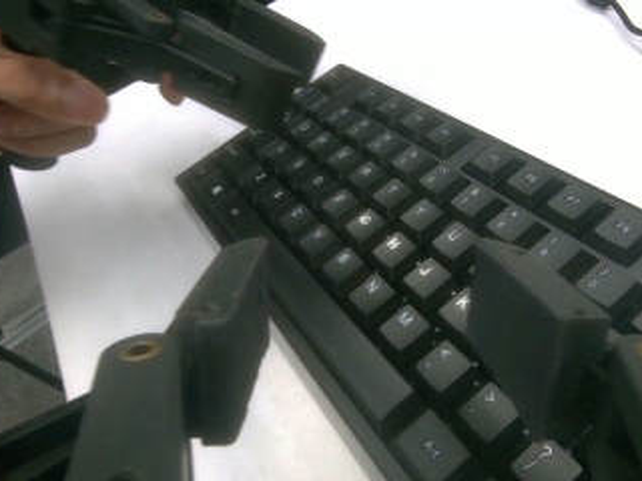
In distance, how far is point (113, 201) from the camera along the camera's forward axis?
28.4cm

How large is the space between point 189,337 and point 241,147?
19.6 centimetres

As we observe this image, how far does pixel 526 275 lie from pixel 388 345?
7.9 cm

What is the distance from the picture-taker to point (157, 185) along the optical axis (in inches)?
11.09

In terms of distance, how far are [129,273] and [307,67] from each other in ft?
0.471

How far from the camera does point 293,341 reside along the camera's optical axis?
16.7 centimetres

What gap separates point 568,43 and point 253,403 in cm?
26.5

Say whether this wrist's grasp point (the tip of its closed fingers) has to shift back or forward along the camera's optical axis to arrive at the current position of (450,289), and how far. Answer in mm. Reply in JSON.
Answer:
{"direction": "forward", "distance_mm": 44}

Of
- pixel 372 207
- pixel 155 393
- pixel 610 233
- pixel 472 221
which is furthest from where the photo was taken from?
pixel 372 207

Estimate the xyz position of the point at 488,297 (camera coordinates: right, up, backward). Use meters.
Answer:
(0.035, -0.012, -0.091)

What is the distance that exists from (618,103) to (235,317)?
0.230 meters

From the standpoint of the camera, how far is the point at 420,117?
21.4 cm

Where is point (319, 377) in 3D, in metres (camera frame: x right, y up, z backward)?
(0.000, -0.049, -0.154)

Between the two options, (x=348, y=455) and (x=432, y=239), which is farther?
(x=432, y=239)

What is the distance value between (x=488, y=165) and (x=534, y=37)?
144 millimetres

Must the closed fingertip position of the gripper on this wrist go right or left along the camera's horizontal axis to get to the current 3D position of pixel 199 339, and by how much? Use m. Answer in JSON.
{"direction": "left", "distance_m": 0.030}

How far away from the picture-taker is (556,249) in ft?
0.489

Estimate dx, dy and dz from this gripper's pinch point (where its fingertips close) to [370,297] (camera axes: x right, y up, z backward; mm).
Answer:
(7, -15, -50)

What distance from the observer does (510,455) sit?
0.118m

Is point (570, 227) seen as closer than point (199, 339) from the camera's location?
No

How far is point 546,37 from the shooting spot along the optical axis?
26.5 centimetres

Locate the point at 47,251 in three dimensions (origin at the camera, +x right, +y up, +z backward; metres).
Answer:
(-0.169, -0.007, -0.272)

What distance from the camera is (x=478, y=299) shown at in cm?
9.5

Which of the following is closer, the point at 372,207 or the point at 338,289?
the point at 338,289

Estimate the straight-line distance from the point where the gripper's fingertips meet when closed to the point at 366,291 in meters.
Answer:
0.054

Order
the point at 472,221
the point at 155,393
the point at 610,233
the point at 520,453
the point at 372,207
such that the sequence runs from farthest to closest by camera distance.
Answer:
the point at 372,207, the point at 472,221, the point at 610,233, the point at 520,453, the point at 155,393

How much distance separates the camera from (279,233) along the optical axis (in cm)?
20.4
